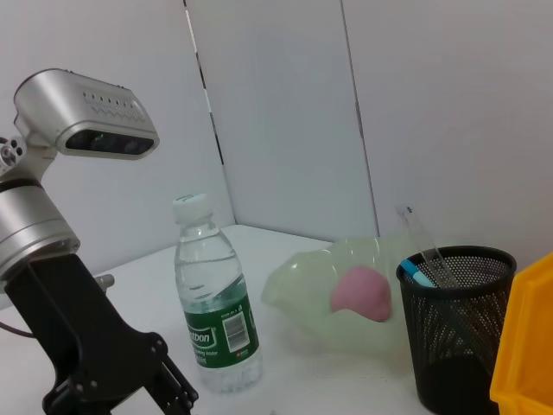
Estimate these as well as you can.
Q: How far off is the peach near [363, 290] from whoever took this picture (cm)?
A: ~52.7 cm
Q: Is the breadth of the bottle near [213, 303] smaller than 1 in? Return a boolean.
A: false
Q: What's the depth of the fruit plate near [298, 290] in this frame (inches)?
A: ~23.0 in
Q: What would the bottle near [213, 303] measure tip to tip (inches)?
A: ~7.0 in
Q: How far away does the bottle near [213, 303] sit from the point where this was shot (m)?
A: ~0.445 m
